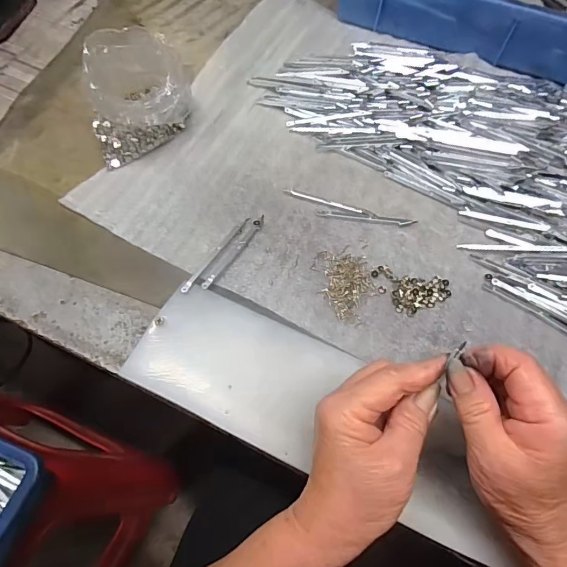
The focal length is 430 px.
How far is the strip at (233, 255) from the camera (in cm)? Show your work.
Endpoints: (264, 216), (204, 290)
Real size ≈ 8.5 cm
Size in pixels = √((264 - 204)² + (290 - 216)²) = 95 px
Distance from the camera = focal length · real size / size in pixels = 430 · 8.5 / 95 = 38.5 cm
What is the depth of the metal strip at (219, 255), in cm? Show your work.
Endpoints: (249, 218), (181, 293)
Real size ≈ 9.0 cm
Size in pixels = √((249 - 181)² + (293 - 218)²) = 101 px
Distance from the camera = focal length · real size / size in pixels = 430 · 9.0 / 101 = 38.3 cm
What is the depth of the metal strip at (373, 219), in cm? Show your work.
Endpoints: (317, 213), (413, 224)
Real size ≈ 9.3 cm
Size in pixels = √((413 - 317)² + (224 - 213)²) = 97 px
Distance from the camera = focal length · real size / size in pixels = 430 · 9.3 / 97 = 41.2 cm
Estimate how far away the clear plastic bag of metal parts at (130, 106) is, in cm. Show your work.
Endpoints: (133, 25), (133, 161)
Real size ≈ 13.4 cm
Size in pixels = 161 - 25 = 136 px
Distance from the camera = focal length · real size / size in pixels = 430 · 13.4 / 136 = 42.4 cm
